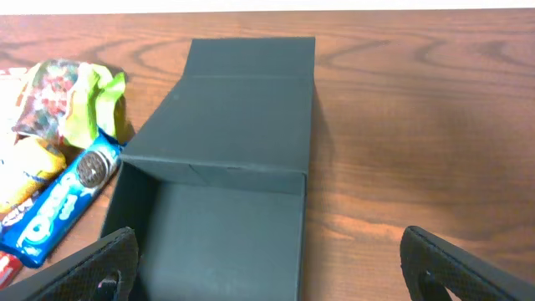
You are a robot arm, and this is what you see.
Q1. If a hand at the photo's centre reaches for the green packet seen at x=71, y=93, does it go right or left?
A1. Left

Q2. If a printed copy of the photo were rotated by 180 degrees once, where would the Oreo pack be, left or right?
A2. Right

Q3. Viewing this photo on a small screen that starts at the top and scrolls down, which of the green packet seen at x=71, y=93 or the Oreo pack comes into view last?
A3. The Oreo pack

